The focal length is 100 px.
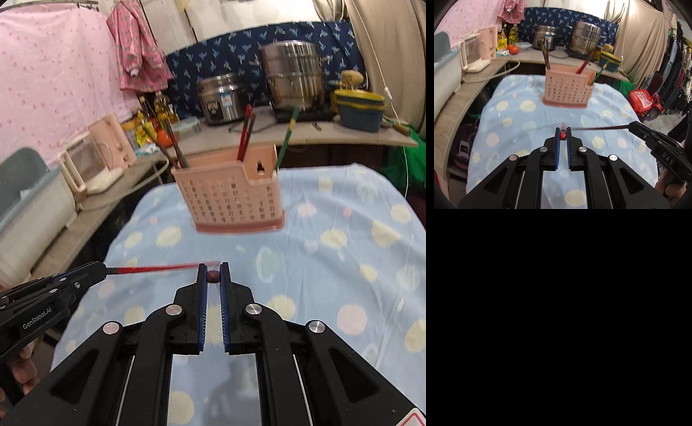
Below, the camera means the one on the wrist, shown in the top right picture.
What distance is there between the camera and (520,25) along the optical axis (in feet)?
2.73

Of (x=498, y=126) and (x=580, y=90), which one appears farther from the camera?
(x=580, y=90)

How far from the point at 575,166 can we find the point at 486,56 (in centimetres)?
73.6

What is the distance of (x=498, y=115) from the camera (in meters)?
0.30

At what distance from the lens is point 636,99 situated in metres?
0.89

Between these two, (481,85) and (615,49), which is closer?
(481,85)

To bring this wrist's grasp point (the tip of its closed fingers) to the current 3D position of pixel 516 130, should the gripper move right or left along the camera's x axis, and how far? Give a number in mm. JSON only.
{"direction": "left", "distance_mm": 148}

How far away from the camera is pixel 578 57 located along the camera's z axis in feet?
2.77

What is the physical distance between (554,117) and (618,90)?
35.89 inches

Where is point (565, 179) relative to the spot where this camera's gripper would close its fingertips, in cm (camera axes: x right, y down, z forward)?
(0.7, 16.1, 7.2)

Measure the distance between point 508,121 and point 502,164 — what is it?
0.28 meters

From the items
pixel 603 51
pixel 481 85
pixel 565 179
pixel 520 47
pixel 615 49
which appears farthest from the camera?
pixel 615 49

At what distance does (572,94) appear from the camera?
360 mm

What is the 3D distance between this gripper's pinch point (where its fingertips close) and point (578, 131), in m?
0.21

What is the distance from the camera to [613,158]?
0.192 feet

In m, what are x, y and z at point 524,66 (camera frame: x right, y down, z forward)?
(-0.333, -0.329, 0.761)

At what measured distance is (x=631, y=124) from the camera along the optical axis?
0.450 feet

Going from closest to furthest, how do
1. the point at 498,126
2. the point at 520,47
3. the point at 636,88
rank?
the point at 498,126, the point at 520,47, the point at 636,88

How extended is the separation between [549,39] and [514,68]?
563 millimetres

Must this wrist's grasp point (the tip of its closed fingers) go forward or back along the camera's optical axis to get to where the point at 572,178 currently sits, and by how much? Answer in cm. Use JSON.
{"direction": "forward", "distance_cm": 7.8}

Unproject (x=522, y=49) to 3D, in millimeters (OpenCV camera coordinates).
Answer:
(-355, -490, 730)

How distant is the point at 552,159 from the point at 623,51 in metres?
1.38

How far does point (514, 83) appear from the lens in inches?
16.84

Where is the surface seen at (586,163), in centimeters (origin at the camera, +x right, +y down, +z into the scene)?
(1.6, 4.3, 6.1)

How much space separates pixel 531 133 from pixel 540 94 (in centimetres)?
19.5

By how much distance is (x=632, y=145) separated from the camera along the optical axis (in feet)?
0.99
